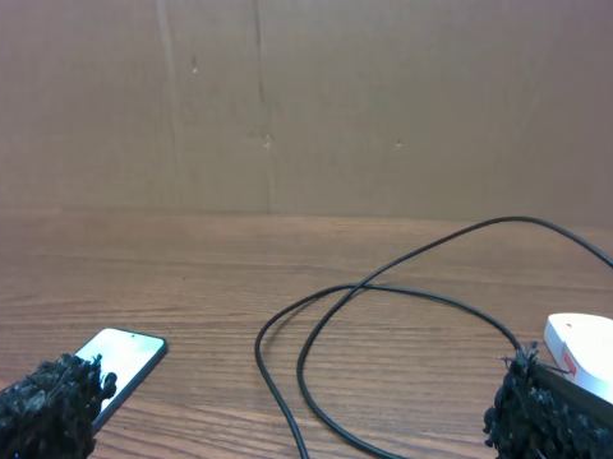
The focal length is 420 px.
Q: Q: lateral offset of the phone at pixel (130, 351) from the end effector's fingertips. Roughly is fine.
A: left 6 in
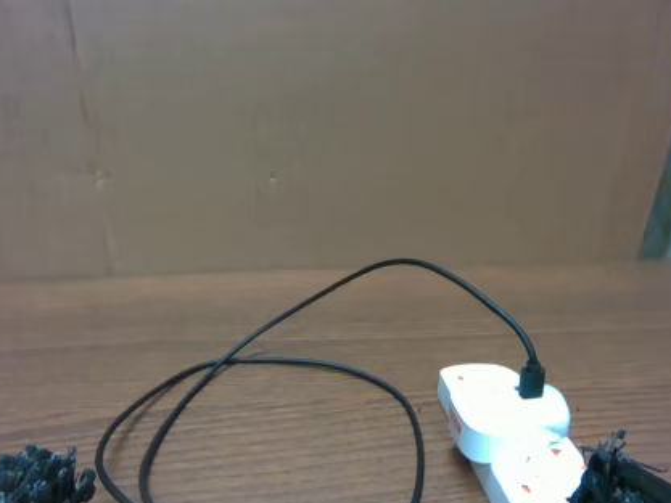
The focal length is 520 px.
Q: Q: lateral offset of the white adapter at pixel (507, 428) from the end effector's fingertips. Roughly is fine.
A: right 4 in
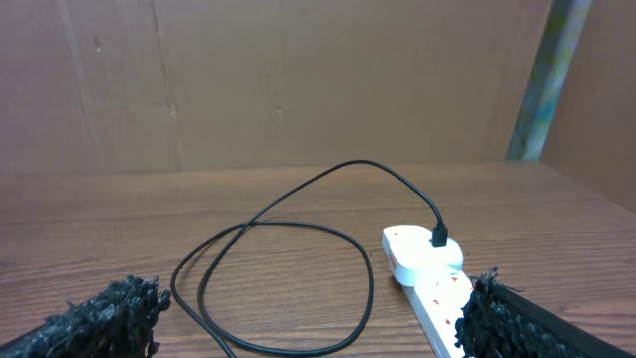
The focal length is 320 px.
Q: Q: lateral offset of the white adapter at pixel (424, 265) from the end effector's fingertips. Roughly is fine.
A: right 4 in
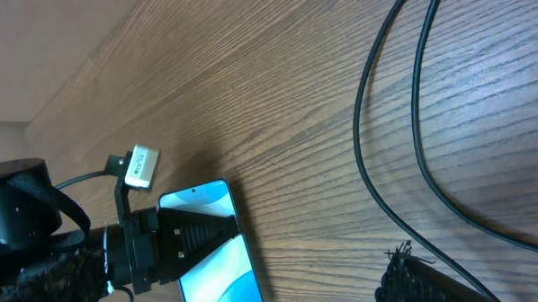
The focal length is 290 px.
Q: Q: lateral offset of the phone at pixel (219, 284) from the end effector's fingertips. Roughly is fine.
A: left 1 in
